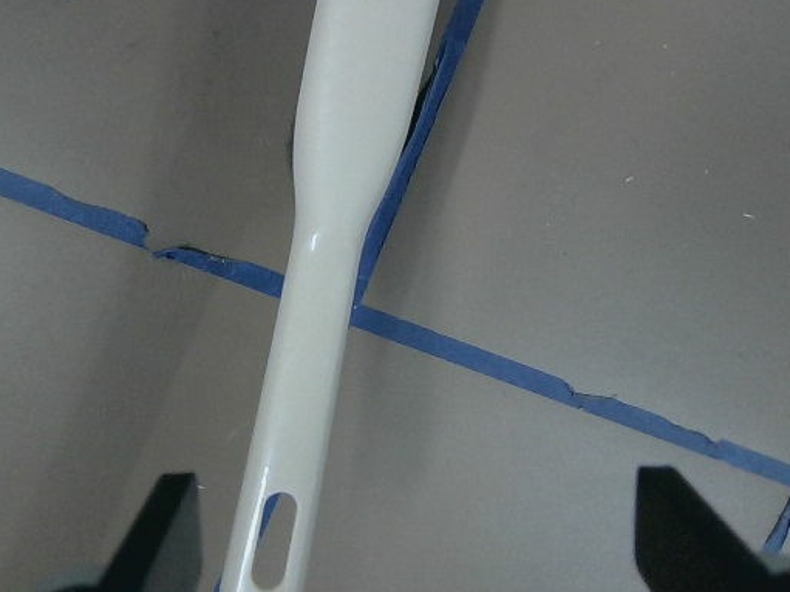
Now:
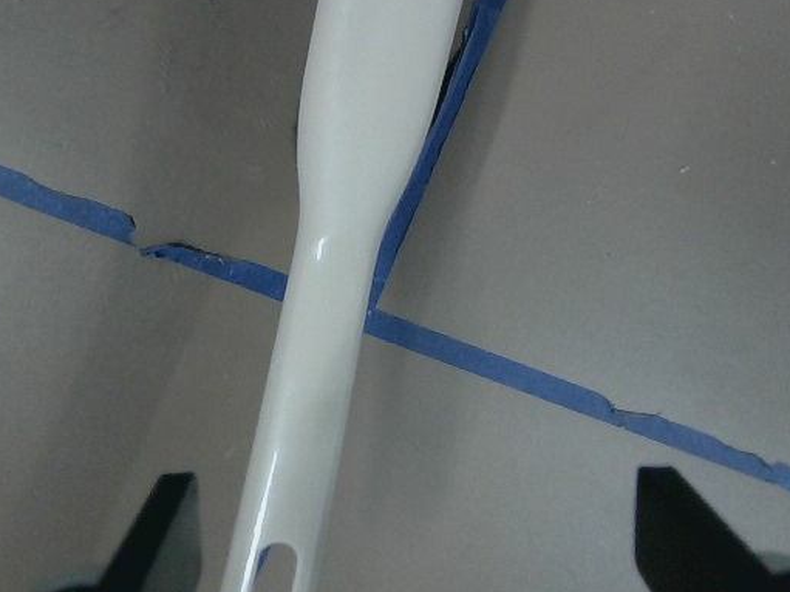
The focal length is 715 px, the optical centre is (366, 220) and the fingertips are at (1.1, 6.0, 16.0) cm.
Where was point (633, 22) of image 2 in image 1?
[580, 52]
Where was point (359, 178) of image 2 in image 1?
[346, 184]
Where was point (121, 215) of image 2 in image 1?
[136, 222]
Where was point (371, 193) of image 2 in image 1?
[357, 197]
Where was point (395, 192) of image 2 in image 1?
[378, 194]
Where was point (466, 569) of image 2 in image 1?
[445, 541]
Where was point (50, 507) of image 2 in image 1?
[67, 487]
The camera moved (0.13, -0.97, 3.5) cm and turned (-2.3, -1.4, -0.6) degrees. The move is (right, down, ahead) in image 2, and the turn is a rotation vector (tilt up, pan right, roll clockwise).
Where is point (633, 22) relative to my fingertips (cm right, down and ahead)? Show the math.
Same point in image 1: (580, 52)
Lens distortion: small
Corrected for the turn = (580, 52) rotated by (2.3, 1.4, 0.6) degrees = (603, 22)
Parallax in x = 603 - 633 = -30 px
Pixels from centre = 603 - 366 = 237 px
Depth = (focal length × move right - pixels from centre × move ahead) / parallax = (715 × 0.13 - 237 × 3.5) / (-30) = (92.95 - 829.5) / (-30) = -736.55 / (-30) = 24.6 cm
Right of the camera = (x - centre x) × depth / focal length = (633 - 366) × 24.6 / 715 = 9.2 cm
Down from the camera = (y - centre y) × depth / focal length = (22 - 220) × 24.6 / 715 = -6.8 cm
From the fingertips = (right, down, depth) - fingertips = (9.2, -6.8, 24.6) - (1.1, 6.0, 16.0) = (8.1, -12.8, 8.6) cm
Between the fingers? no
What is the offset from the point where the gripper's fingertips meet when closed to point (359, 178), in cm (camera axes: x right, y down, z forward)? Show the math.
Same point in image 1: (346, 184)
Lens distortion: small
Corrected for the turn = (346, 184) rotated by (2.3, 1.4, 0.6) degrees = (364, 155)
Parallax in y = 155 - 178 = -23 px
Pixels from centre = 155 - 220 = -65 px
Depth = (focal length × move down - pixels from centre × move ahead) / parallax = (715 × (-0.97) - (-65) × 3.5) / (-23) = (-693.55 - (-227.5)) / (-23) = -466.05 / (-23) = 20.3 cm
Right of the camera = (x - centre x) × depth / focal length = (359 - 366) × 20.3 / 715 = -0.2 cm
Down from the camera = (y - centre y) × depth / focal length = (178 - 220) × 20.3 / 715 = -1.2 cm
From the fingertips = (right, down, depth) - fingertips = (-0.2, -1.2, 20.3) - (1.1, 6.0, 16.0) = (-1.3, -7.2, 4.3) cm
Between the fingers? no
